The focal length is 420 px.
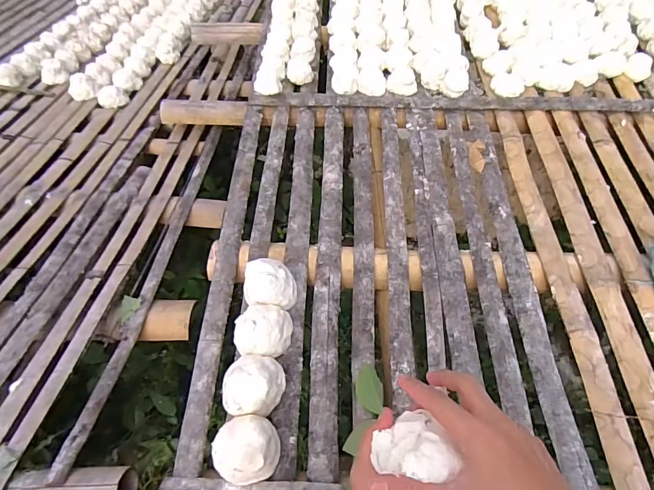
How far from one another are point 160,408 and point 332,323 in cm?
57.2

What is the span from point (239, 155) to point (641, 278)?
84.8cm

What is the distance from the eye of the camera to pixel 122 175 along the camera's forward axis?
104.5 centimetres

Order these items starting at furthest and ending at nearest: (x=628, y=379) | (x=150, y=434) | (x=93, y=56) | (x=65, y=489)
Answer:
(x=93, y=56)
(x=150, y=434)
(x=628, y=379)
(x=65, y=489)

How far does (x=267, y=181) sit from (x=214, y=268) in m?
0.227

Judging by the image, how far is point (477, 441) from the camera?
31.1 cm

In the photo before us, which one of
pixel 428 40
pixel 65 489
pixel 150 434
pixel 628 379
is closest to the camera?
pixel 65 489

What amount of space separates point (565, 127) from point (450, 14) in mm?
509

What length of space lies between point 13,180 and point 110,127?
266 millimetres

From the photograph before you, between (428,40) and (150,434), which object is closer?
(150,434)

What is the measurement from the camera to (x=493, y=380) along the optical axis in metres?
0.669

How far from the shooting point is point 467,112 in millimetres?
1024

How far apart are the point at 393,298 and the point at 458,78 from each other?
0.645 m

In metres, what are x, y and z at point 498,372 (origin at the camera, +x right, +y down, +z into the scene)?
(0.282, 0.210, 0.672)

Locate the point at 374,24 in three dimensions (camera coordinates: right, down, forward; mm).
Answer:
(138, -626, 1177)

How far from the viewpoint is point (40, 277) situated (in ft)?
2.734

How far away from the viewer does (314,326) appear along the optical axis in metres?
0.736

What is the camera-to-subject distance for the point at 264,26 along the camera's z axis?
125.0 centimetres

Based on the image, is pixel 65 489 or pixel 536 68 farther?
pixel 536 68

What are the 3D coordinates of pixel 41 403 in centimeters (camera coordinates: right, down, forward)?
(-43.1, 24.0, 64.7)

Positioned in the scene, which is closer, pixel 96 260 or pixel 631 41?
pixel 96 260

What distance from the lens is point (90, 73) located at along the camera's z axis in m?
1.254

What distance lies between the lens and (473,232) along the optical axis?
2.718ft
